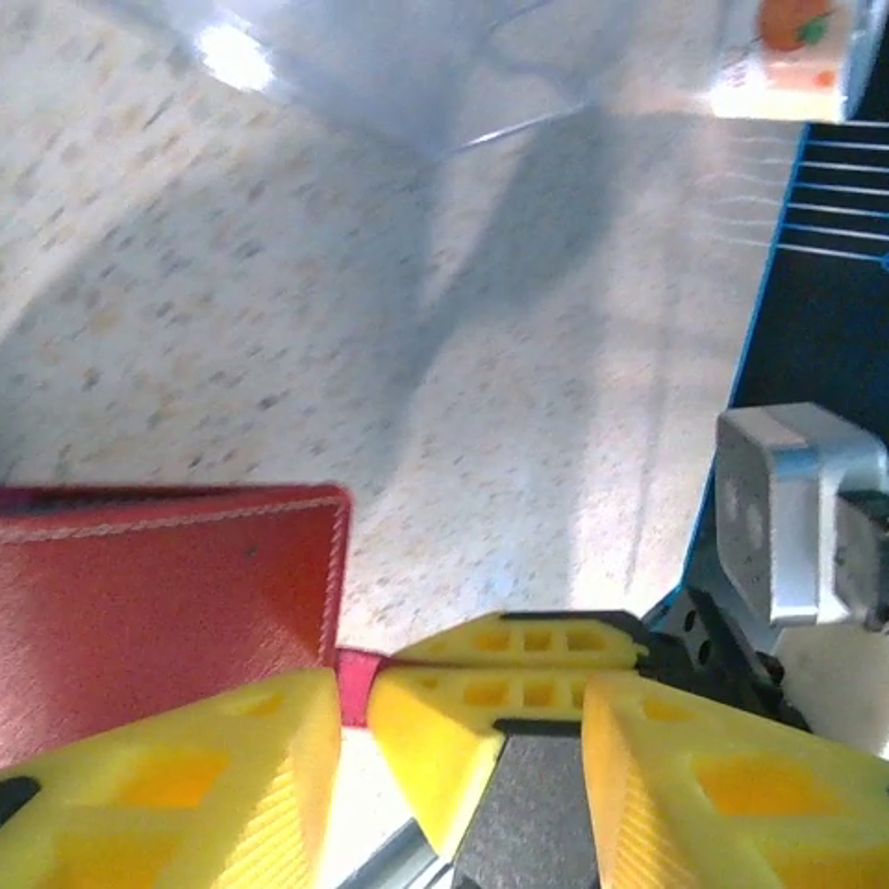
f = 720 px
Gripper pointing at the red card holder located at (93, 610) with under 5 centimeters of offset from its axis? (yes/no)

no

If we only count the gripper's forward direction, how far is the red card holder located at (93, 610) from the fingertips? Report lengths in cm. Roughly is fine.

I'd say 3 centimeters.

